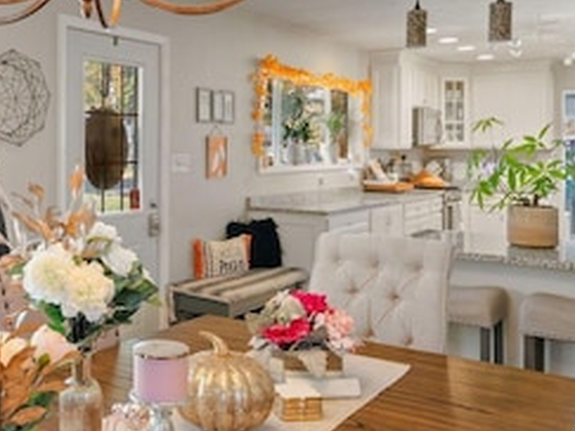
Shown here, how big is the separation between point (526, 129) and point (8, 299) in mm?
7332

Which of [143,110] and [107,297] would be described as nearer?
[107,297]

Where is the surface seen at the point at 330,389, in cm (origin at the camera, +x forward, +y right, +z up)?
(178, 8, -42)

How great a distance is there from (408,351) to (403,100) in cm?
531

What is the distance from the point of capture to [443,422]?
1682 millimetres

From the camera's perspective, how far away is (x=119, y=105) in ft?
12.5

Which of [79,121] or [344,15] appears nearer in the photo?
[79,121]

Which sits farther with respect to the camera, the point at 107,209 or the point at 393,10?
the point at 393,10

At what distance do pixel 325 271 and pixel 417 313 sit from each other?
0.34 metres

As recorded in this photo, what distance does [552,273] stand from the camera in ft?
10.9

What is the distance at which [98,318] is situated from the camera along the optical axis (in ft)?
3.43

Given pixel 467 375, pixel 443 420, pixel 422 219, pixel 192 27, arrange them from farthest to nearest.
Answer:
pixel 422 219 > pixel 192 27 > pixel 467 375 > pixel 443 420

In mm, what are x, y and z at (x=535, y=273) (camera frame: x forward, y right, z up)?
(3338, 999, -237)

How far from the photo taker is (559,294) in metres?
3.29

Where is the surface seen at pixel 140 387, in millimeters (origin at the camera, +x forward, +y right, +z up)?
(1190, -261, -301)

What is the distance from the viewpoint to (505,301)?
3.34 metres

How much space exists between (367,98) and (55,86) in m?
4.40

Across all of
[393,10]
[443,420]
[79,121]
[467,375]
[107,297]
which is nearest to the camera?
[107,297]

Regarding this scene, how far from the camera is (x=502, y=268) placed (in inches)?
132

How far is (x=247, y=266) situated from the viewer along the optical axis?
481 centimetres

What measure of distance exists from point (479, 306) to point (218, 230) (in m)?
2.06

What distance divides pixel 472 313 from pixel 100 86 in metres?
2.14

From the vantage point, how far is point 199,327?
2369 millimetres
